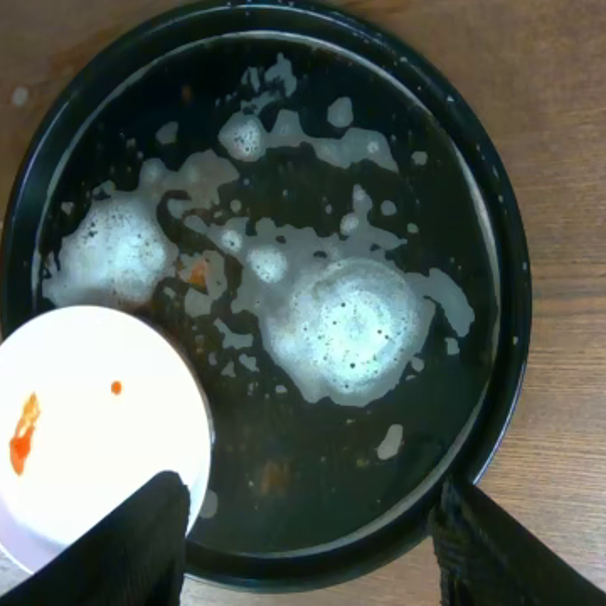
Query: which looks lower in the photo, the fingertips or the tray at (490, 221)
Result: the fingertips
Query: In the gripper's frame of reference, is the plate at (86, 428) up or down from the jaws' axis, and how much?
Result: 17 centimetres down
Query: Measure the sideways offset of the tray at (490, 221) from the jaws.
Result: 10 centimetres right
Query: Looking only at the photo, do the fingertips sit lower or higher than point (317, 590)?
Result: higher
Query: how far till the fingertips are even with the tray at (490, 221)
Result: about 21 centimetres
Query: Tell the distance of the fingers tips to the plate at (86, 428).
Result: about 34 centimetres
